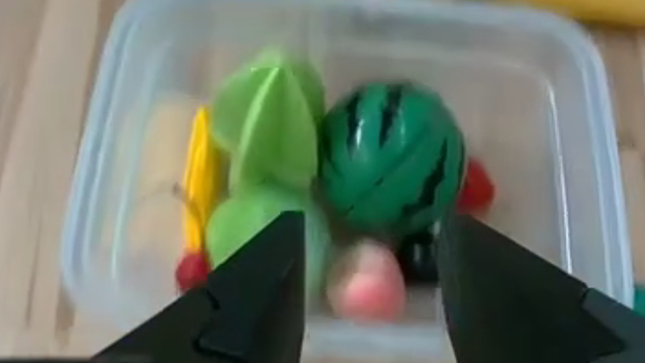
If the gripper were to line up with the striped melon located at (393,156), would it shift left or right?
right
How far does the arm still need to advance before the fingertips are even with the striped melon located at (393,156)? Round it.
around 11 cm
